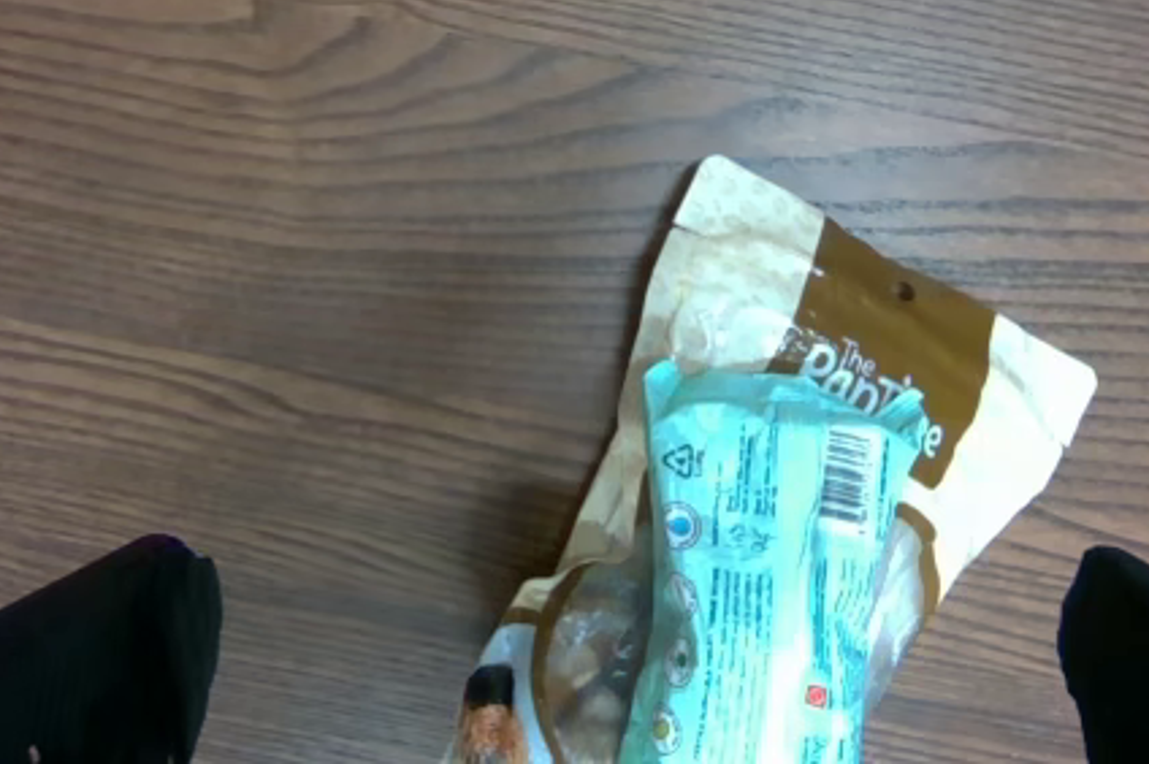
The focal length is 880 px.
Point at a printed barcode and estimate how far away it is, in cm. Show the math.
Pixel: (846, 491)
Edges: (843, 522), (855, 431)
Size in pixels = √((855 - 843)² + (522 - 431)²) = 92 px
Real size ≈ 2.5 cm
Distance from the camera = focal length · real size / size in pixels = 880 · 2.5 / 92 = 23.9 cm
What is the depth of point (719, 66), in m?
0.297
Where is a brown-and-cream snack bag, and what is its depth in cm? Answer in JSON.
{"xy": [773, 299], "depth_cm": 26.2}
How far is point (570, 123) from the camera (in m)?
0.297
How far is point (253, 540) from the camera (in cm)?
29.8
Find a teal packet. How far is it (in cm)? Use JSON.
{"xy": [779, 467], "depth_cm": 24.3}
